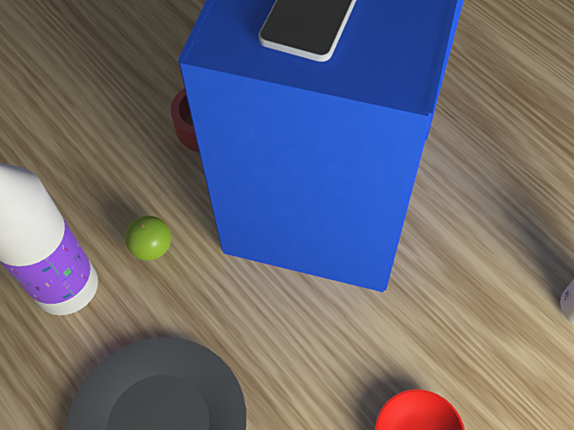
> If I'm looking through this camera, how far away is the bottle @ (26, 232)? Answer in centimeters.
76.8
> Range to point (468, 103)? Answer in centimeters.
112.0
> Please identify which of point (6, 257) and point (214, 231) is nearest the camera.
point (6, 257)
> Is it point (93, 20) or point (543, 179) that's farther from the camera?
point (93, 20)
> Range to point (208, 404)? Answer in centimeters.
88.4
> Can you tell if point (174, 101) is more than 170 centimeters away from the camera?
no
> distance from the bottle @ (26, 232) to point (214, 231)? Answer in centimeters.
30.3
